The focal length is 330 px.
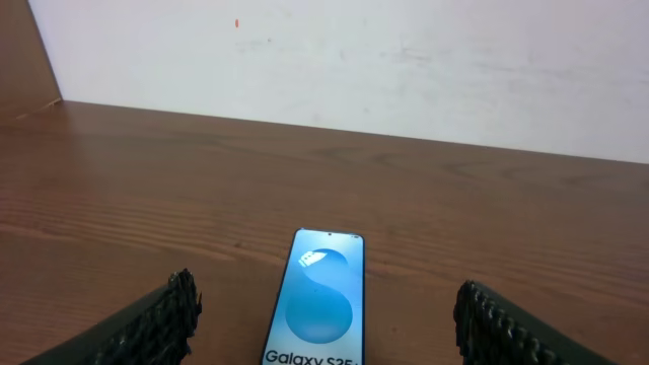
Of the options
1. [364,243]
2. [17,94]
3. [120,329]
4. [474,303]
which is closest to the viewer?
[120,329]

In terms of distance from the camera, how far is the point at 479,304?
0.09 meters

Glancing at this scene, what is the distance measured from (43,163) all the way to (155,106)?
8.75 inches

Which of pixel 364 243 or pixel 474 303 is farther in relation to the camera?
pixel 364 243

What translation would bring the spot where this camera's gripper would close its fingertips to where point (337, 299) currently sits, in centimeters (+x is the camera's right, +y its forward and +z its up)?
(0.9, 18.7, -6.6)

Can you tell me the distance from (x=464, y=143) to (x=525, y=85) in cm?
13.4

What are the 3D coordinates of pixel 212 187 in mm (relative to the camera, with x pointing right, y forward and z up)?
(-148, 424, -5)

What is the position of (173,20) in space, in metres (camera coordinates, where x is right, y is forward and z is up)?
(-0.253, 0.539, 0.267)

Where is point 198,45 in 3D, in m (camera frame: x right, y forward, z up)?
(-0.219, 0.556, 0.234)

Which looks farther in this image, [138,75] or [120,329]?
[138,75]

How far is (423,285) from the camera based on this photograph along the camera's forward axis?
31.5cm

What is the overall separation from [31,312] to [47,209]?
0.15 metres

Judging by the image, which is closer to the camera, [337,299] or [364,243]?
[337,299]

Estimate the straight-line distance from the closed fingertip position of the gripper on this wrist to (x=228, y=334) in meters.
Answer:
0.20

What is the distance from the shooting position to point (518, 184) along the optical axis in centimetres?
50.0

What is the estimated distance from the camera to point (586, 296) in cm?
32.0

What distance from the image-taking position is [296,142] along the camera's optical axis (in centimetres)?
55.5

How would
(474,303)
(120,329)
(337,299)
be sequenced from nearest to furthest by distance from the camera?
(120,329) < (474,303) < (337,299)

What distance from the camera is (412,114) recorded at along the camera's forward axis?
58.8 centimetres

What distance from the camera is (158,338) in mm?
80

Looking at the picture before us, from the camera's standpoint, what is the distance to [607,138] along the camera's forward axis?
58.7 centimetres

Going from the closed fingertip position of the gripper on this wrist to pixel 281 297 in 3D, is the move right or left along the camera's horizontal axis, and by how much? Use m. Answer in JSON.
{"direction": "left", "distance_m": 0.038}

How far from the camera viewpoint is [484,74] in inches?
21.54

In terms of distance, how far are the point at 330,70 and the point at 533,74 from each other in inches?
13.32

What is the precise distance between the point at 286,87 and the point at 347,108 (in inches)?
4.49

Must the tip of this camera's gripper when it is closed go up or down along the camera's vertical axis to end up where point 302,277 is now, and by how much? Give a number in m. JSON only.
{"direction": "down", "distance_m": 0.052}

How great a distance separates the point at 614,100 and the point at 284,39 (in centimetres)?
56.6
